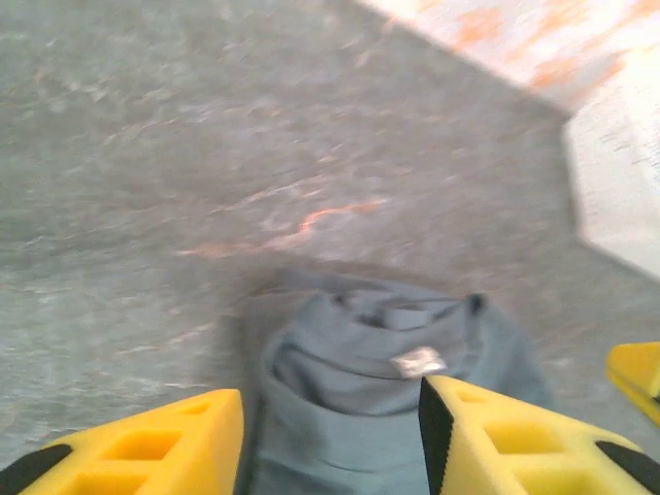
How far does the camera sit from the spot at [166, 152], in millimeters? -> About 270 mm from the camera.
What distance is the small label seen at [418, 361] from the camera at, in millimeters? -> The small label seen at [418, 361] sits about 251 mm away.
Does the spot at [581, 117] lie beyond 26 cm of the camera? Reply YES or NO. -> YES
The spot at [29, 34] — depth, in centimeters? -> Approximately 24.8 cm.
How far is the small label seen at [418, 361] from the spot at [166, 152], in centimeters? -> Close to 21.3 cm.
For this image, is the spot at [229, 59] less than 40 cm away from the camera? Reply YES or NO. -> YES
